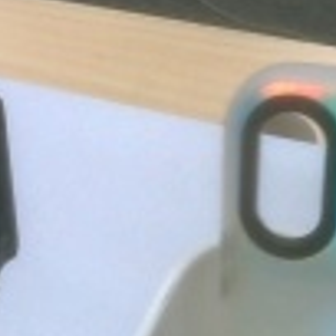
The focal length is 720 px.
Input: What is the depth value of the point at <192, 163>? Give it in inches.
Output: 12.3 in
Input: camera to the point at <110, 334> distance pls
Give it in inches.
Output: 10.2 in
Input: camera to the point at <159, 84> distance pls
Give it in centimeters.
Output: 38.1 cm
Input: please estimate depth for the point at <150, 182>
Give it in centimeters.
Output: 30.7 cm
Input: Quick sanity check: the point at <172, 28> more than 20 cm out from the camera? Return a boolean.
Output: True
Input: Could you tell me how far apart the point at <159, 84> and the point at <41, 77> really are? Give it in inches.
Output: 2.6 in
